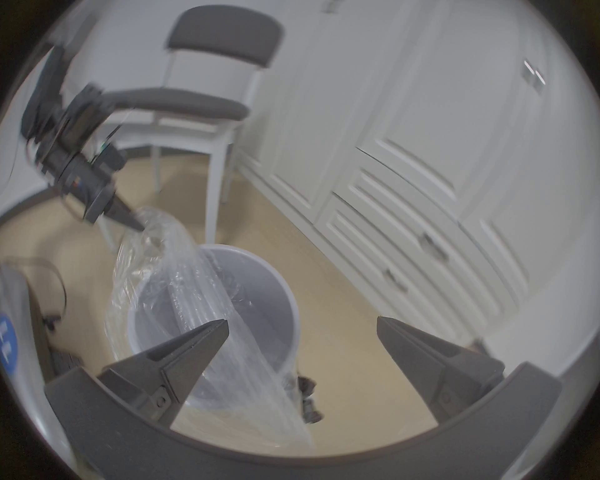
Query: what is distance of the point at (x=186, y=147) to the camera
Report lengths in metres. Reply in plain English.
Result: The point at (x=186, y=147) is at a depth of 0.228 m.
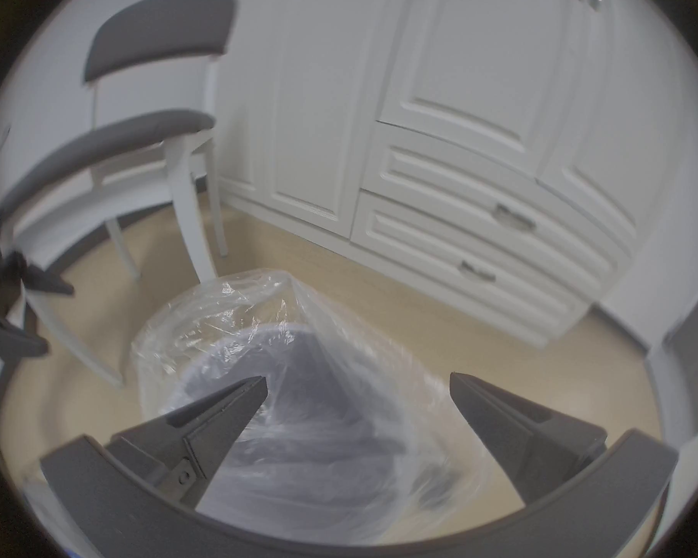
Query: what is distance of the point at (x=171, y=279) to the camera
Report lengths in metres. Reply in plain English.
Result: The point at (x=171, y=279) is at a depth of 0.506 m.
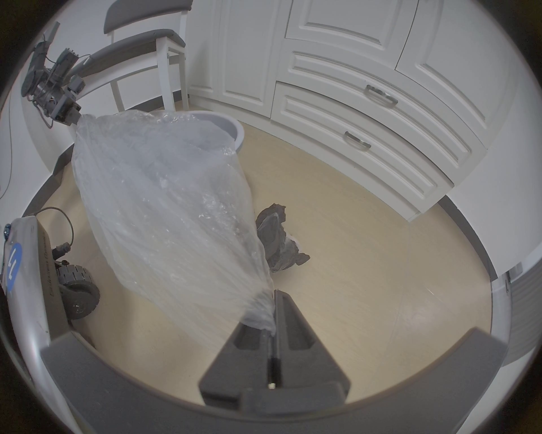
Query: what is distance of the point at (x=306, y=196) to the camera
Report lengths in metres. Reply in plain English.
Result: The point at (x=306, y=196) is at a depth of 0.481 m.
